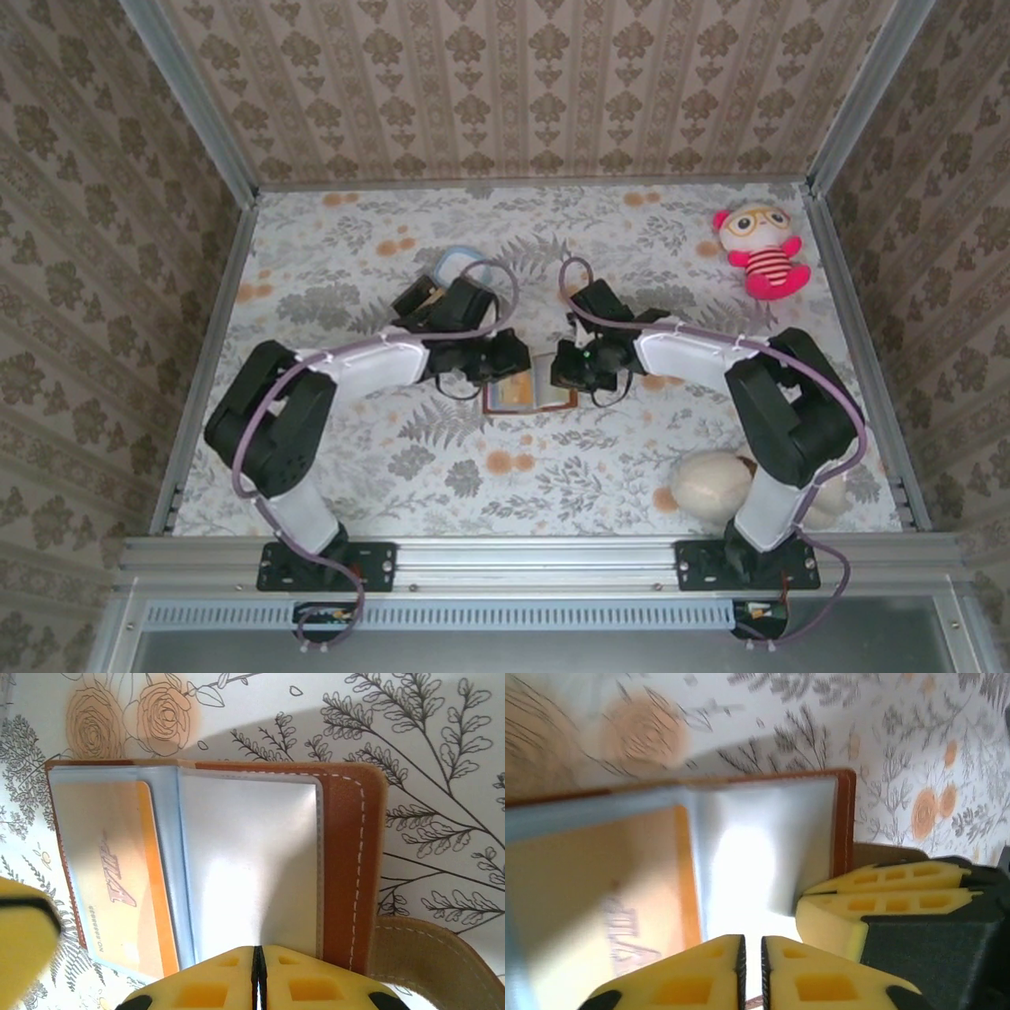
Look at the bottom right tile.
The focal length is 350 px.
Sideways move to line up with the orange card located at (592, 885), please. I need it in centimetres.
4.7 centimetres left.
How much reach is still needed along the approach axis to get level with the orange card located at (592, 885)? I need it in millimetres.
14 millimetres.
